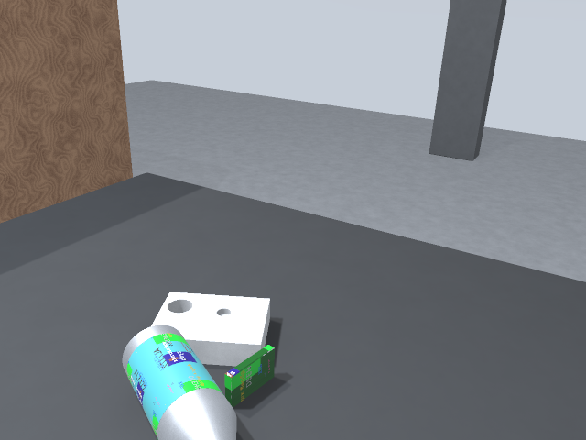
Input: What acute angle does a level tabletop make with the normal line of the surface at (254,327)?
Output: 90°
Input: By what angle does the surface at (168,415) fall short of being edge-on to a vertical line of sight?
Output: 43°
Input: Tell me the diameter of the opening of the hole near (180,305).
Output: 3 cm
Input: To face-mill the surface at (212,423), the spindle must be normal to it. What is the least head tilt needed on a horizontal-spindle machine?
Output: 62°
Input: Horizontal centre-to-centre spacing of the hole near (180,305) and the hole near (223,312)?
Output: 5 cm
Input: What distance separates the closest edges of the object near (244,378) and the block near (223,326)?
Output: 1 cm
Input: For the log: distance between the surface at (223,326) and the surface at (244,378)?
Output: 8 cm
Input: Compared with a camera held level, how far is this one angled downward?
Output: 23°
